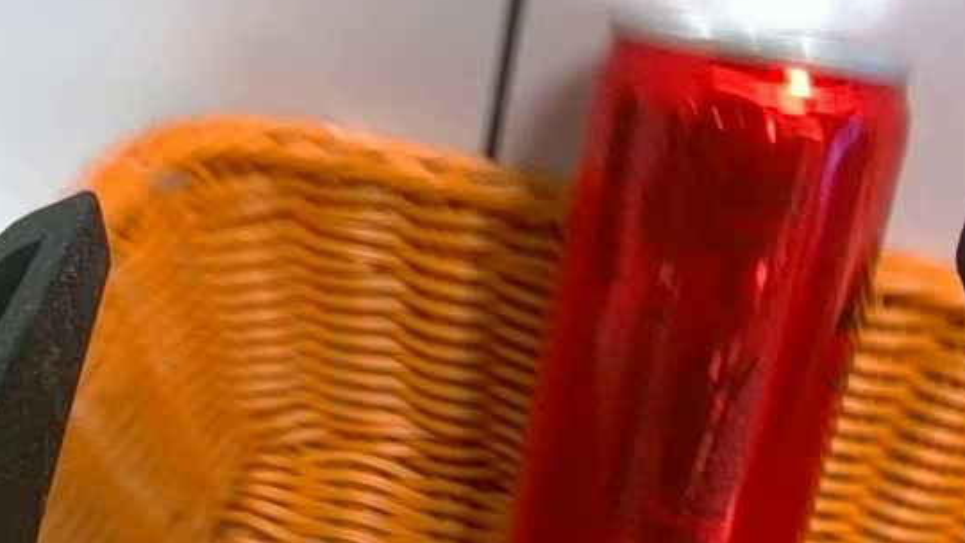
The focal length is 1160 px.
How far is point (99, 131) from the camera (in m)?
0.301
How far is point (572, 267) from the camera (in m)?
0.220
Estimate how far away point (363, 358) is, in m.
0.297
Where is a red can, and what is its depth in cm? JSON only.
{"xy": [733, 197], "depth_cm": 19.5}
